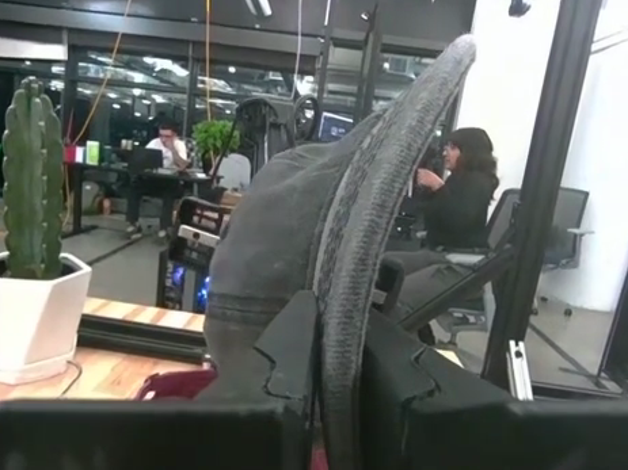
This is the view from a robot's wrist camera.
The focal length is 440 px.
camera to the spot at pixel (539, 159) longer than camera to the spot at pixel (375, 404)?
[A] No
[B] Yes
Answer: [B]
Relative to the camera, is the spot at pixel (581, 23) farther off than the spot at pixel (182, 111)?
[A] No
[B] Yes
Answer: [A]
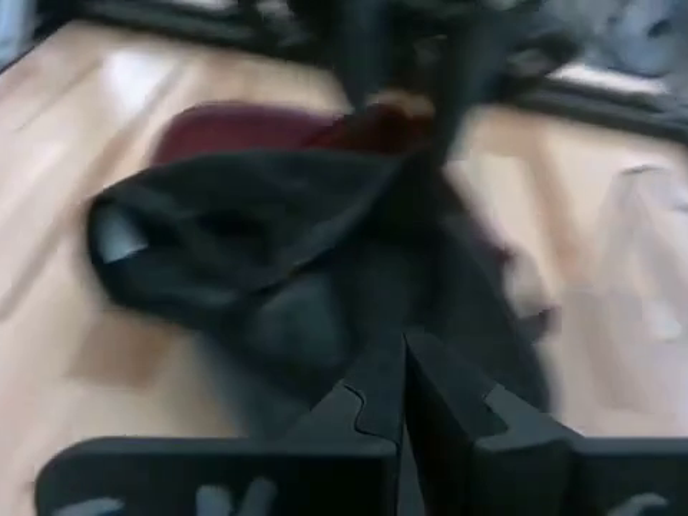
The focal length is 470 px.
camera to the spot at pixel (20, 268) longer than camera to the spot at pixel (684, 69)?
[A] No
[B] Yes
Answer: [A]
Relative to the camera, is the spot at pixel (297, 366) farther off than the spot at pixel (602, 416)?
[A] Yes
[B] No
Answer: [B]
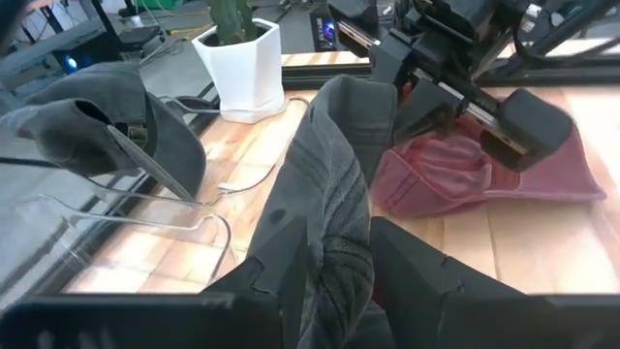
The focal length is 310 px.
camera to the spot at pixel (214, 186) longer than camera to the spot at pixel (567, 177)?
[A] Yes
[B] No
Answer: [A]
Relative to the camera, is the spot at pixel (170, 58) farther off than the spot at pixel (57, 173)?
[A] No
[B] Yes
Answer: [B]
